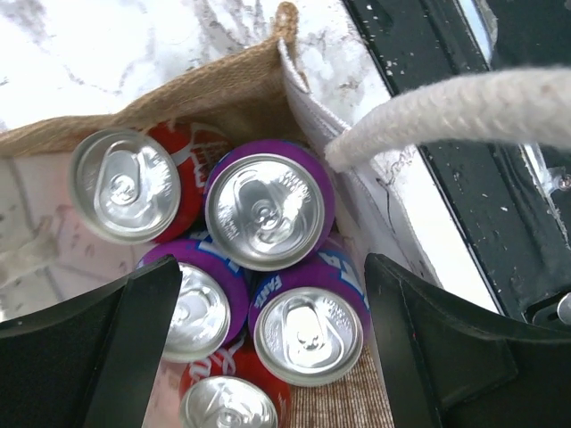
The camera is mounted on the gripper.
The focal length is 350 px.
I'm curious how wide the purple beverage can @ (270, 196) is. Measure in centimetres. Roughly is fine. That'd be about 6 cm.
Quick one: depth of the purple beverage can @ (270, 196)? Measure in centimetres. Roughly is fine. Its depth is about 16 cm.
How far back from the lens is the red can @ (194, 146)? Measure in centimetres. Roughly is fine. About 17 cm.
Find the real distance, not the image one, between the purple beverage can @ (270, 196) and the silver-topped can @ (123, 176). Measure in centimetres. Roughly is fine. Around 7 cm, point to point.
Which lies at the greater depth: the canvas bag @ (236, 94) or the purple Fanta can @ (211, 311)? The purple Fanta can, by depth.
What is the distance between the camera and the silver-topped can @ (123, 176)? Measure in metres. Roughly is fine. The silver-topped can @ (123, 176) sits about 0.16 m away.
